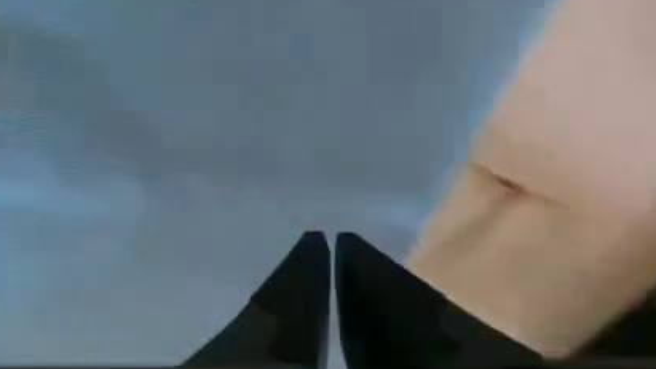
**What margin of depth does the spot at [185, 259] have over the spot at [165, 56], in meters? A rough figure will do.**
0.03 m

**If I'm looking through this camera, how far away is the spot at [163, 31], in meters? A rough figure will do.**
0.10 m

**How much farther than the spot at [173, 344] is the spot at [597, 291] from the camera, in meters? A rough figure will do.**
0.04 m

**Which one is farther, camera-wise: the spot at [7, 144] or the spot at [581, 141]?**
the spot at [581, 141]

